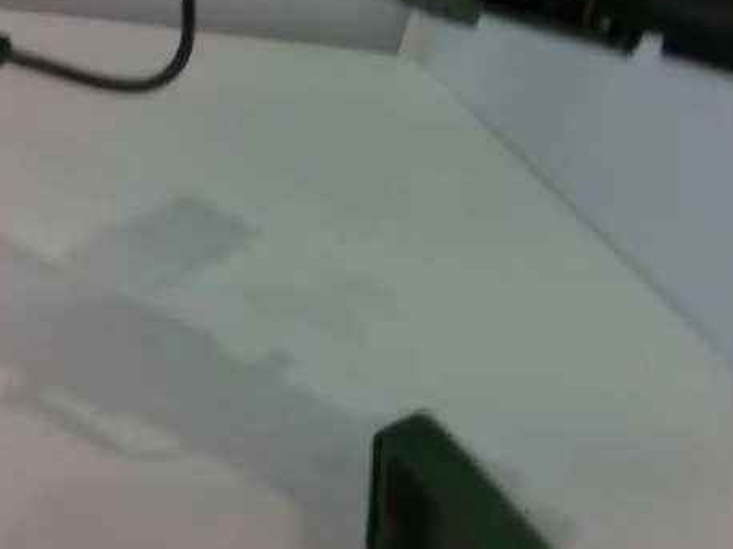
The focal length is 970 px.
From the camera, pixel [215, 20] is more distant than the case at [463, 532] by 39.3cm.
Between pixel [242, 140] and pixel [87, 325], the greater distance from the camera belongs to pixel [242, 140].
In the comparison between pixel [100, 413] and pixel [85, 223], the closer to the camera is pixel [100, 413].
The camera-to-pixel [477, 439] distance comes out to 36.7cm.
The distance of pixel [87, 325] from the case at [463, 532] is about 18.0cm.
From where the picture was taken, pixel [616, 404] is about 41.3cm away.
